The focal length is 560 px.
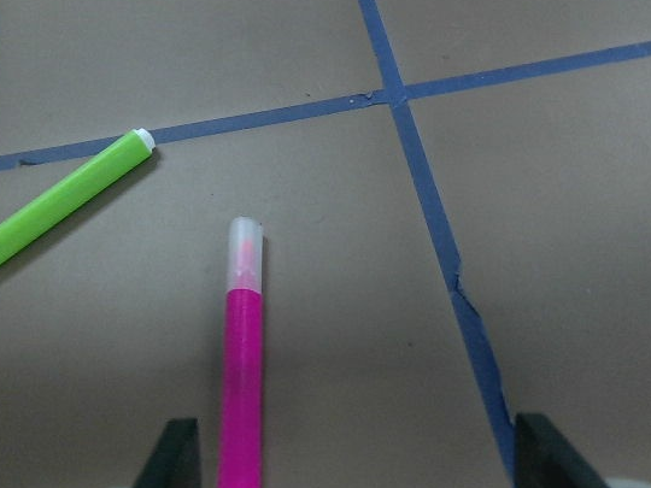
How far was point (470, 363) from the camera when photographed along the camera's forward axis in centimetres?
23.1

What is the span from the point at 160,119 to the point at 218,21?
0.080 meters

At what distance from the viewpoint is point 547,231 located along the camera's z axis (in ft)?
0.841

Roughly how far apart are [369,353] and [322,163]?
10.1cm

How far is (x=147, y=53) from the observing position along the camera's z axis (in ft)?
1.075

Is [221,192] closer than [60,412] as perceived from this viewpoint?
No

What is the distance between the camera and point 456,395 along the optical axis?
22.5cm

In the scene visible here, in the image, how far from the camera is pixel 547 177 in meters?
0.270

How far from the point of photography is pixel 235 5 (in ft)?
1.124

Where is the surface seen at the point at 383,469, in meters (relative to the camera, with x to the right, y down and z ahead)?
(0.022, 0.085, 0.214)

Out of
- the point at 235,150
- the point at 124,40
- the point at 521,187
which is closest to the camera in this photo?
the point at 521,187

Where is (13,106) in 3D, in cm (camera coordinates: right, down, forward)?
(-17.8, -7.9, 31.5)

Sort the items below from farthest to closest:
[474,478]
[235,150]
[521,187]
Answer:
1. [235,150]
2. [521,187]
3. [474,478]

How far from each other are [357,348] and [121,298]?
11.0 centimetres

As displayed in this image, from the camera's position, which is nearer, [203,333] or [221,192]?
[203,333]

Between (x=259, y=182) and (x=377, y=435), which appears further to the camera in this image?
(x=259, y=182)

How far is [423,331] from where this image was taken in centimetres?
23.8

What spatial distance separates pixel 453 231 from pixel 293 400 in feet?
0.343

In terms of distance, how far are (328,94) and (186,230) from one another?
108 mm

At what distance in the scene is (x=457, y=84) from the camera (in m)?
0.301

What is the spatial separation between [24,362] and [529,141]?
25.7 centimetres

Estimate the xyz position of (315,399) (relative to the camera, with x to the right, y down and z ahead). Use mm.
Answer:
(-4, 63, 228)

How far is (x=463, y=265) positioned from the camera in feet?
0.825
